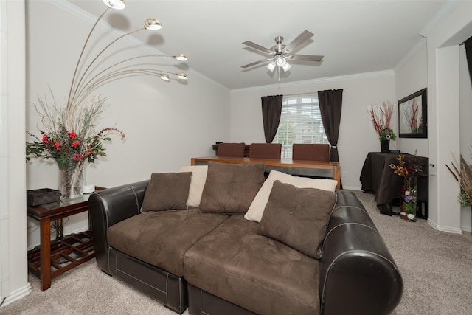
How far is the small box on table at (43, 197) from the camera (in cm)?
162.1
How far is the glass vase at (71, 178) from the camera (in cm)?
183.0
